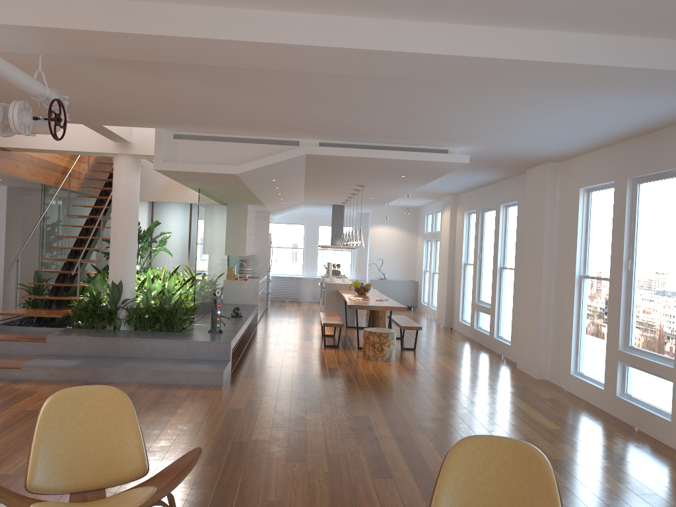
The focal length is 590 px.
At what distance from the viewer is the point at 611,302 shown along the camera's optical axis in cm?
589

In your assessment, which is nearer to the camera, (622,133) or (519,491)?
(519,491)

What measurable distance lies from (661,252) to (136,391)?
513 cm

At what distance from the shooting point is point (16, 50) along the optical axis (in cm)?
354

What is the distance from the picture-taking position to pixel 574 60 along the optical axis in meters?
3.30

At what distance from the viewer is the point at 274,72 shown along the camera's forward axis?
13.2 feet

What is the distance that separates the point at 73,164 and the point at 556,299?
7.52 meters

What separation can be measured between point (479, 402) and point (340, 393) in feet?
4.73

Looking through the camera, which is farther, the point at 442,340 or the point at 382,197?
the point at 382,197

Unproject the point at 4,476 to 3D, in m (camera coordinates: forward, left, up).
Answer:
(3.65, 2.08, -1.39)

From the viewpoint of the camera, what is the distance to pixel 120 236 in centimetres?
734

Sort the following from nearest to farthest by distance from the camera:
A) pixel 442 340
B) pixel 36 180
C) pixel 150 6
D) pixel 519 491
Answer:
pixel 519 491
pixel 150 6
pixel 36 180
pixel 442 340

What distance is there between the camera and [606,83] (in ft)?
12.0

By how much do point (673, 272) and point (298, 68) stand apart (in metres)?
3.69

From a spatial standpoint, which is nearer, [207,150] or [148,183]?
[207,150]

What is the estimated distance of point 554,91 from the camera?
4.16 meters

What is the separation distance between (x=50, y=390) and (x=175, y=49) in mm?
3925

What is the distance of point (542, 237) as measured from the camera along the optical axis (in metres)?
7.35

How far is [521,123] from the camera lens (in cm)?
522

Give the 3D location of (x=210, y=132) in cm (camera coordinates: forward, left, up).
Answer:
(632, 138, 131)

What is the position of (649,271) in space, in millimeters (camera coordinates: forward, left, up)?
(5406, -2874, -168)

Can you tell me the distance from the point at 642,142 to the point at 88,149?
20.4 ft

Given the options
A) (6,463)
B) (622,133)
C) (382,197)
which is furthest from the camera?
(382,197)
